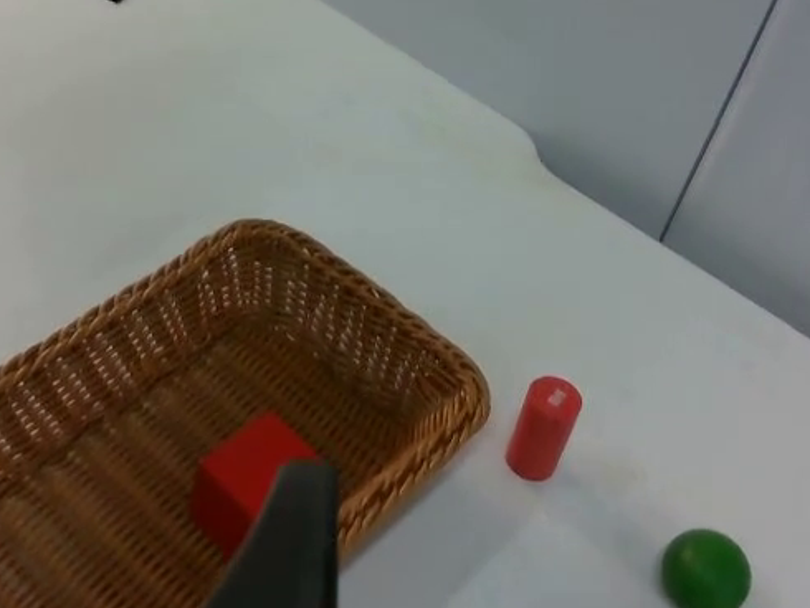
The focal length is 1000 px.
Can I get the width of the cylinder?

2.9cm.

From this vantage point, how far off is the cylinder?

55.0cm.

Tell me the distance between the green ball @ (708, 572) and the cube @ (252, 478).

23.6cm.

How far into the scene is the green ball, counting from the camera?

51.2cm.

